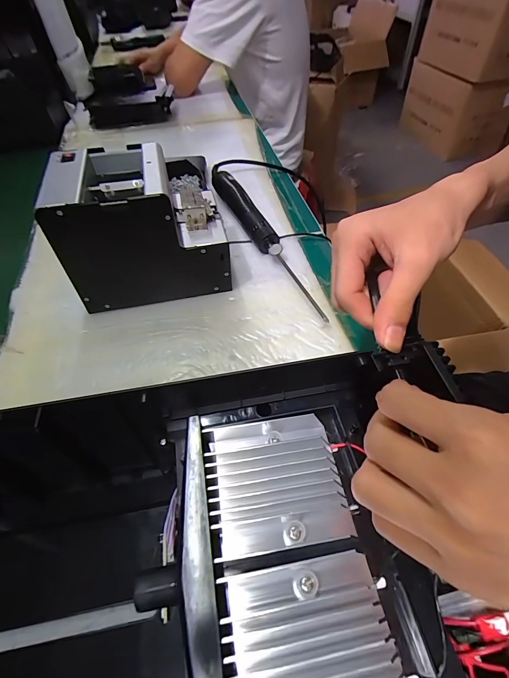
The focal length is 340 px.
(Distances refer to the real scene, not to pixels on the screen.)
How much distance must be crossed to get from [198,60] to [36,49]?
0.423m

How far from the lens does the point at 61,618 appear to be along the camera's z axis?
0.758ft

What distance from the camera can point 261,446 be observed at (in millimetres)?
210

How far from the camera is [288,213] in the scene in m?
0.566

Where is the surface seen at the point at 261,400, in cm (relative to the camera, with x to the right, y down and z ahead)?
(0.5, 4.2, 22.9)

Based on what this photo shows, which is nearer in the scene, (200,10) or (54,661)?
(54,661)

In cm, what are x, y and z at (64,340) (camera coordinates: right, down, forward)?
(-22.2, 0.1, 39.4)

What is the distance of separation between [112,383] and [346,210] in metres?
1.900

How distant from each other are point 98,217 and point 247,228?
220 millimetres

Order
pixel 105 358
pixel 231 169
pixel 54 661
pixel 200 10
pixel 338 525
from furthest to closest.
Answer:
pixel 200 10 → pixel 231 169 → pixel 105 358 → pixel 54 661 → pixel 338 525

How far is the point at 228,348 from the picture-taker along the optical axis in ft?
1.248

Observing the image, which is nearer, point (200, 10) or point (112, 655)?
point (112, 655)

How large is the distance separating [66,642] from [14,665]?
3.0cm

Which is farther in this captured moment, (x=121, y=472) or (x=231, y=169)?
(x=231, y=169)

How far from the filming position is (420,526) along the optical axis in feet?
0.430

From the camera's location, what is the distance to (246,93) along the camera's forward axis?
0.946 metres

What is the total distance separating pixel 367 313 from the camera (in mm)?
218

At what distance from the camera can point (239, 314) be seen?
41.6cm

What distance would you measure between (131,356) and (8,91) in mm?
758

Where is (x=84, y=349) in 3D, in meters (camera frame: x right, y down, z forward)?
(-0.195, 0.011, 0.386)

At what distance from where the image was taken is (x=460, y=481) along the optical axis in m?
0.118

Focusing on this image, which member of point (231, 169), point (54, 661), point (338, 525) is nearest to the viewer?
point (338, 525)

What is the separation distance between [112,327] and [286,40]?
0.940 metres
